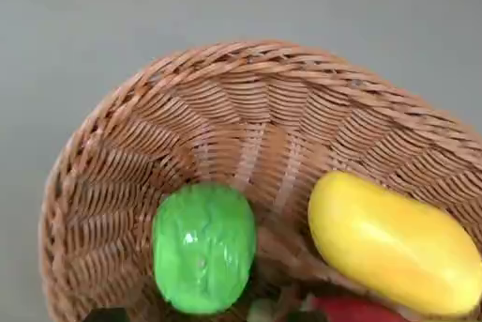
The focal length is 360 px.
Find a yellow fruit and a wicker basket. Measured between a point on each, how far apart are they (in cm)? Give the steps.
Yellow fruit: pixel (393, 242), depth ≈ 20.5 cm
Wicker basket: pixel (257, 117), depth ≈ 24.4 cm
Gap across the image ≈ 10.9 cm
Depth gap = 24.4 - 20.5 = 3.9 cm
Distance = sqrt(gap across the image^2 + depth gap^2) = sqrt(10.9^2 + 3.9^2) = 11.6 cm
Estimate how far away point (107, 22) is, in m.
0.258
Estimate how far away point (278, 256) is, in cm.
26.2
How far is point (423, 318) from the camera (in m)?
0.209
